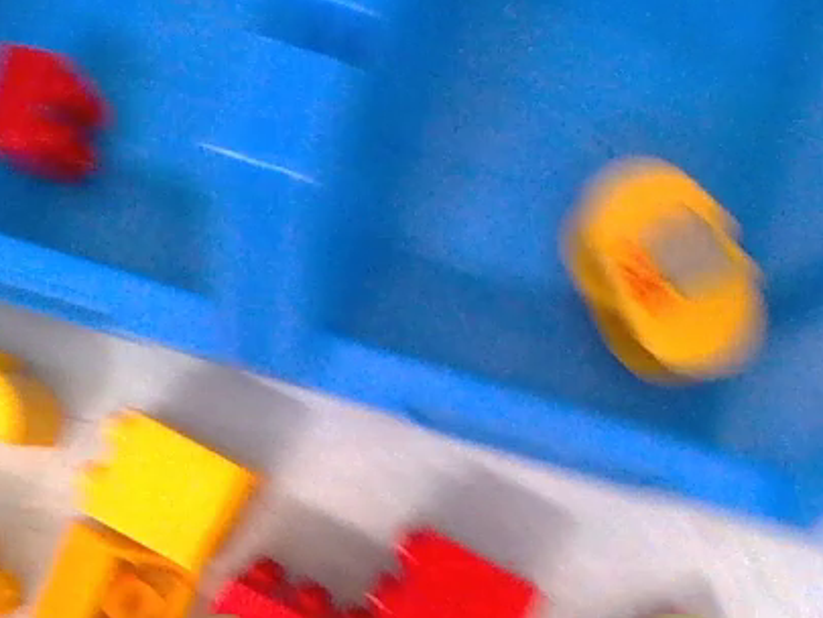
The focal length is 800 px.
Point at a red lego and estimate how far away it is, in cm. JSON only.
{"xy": [39, 110], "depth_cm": 23.7}
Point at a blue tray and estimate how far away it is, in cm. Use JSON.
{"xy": [368, 74], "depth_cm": 16.3}
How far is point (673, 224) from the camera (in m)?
0.235
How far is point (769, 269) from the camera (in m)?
0.258
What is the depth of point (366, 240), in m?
0.246
